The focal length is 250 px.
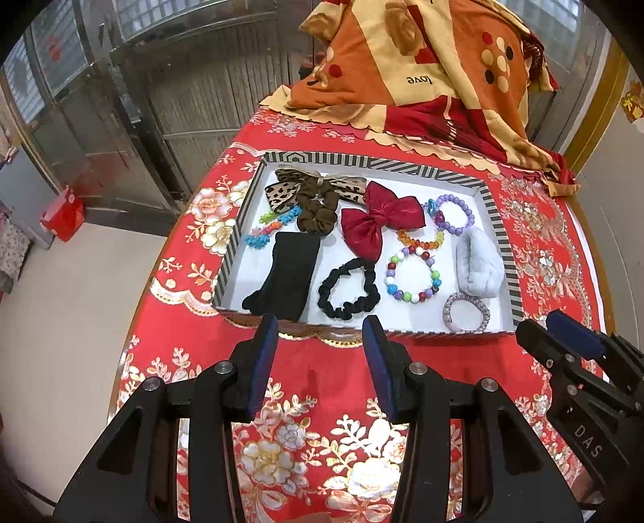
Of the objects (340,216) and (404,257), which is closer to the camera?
(404,257)

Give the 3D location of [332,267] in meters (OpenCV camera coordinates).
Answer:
(0.015, 0.005, 0.270)

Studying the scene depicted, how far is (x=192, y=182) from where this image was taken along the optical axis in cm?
109.9

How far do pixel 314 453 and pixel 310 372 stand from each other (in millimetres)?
82

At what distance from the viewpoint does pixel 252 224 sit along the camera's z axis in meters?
0.298

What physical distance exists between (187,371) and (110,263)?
1.578m

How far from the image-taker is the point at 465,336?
0.675 ft

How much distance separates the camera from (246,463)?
0.173m

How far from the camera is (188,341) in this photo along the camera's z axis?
23.1 cm

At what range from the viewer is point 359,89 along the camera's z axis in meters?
0.400

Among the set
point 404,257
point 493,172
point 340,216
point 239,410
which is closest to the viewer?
point 239,410

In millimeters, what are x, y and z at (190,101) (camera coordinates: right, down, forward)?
(-471, -596, 680)

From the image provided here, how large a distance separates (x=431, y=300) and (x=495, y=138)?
1.360 feet

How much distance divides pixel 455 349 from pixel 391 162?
24.8cm

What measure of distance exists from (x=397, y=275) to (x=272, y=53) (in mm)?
705

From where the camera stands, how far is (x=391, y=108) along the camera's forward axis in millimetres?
392

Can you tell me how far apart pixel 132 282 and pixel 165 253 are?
49.83 inches

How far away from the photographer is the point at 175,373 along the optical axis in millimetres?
213

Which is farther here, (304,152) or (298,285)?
(304,152)

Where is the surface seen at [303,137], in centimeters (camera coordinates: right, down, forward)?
(-2.7, -21.9, 39.5)

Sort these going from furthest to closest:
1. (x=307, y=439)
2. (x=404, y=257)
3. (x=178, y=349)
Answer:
1. (x=404, y=257)
2. (x=178, y=349)
3. (x=307, y=439)

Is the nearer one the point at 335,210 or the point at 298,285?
the point at 298,285

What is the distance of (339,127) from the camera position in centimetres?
40.6
